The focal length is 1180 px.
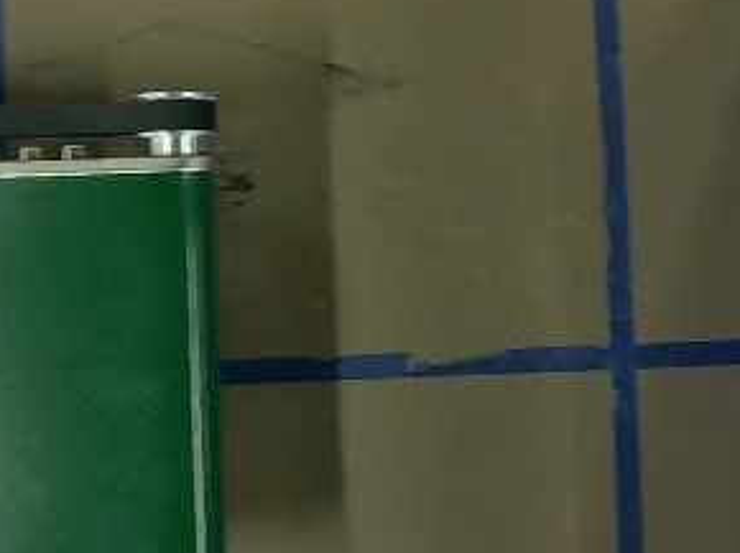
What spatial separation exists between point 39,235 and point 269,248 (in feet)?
0.309

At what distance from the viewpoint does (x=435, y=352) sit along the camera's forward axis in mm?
464

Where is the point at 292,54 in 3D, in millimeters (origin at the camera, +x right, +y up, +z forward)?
(-30, 86, 456)

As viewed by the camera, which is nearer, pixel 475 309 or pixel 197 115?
pixel 197 115

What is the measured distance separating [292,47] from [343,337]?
0.114m

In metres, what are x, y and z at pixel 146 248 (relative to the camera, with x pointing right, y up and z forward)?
(-0.073, 0.010, 0.398)

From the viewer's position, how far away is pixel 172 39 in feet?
1.497

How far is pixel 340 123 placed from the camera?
45.7cm

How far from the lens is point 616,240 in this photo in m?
0.458

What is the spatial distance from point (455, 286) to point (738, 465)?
0.433 feet

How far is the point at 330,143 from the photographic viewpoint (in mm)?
458

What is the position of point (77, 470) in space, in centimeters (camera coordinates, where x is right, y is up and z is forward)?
(-9.4, -6.2, 40.5)

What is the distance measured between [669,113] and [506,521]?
0.172m

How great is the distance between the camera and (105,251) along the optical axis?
1.306ft

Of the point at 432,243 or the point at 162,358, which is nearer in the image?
the point at 162,358

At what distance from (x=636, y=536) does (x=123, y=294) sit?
0.219 meters

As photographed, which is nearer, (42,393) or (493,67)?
(42,393)

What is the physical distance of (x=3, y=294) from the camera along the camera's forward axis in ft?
1.313

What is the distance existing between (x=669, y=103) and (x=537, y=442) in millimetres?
143

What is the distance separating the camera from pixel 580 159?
1.496ft

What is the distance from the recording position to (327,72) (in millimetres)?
456
